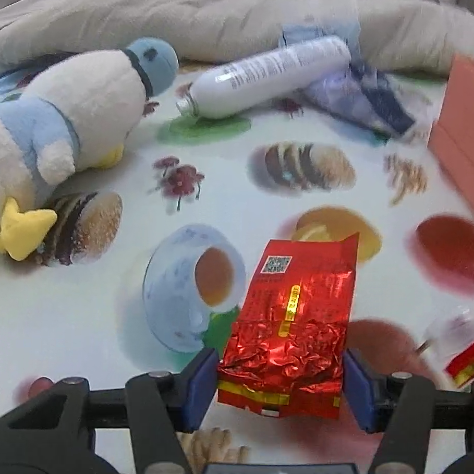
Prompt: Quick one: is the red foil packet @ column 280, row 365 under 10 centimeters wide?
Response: Yes

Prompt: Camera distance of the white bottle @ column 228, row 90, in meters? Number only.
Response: 0.394

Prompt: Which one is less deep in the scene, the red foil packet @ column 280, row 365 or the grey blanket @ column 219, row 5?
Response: red foil packet

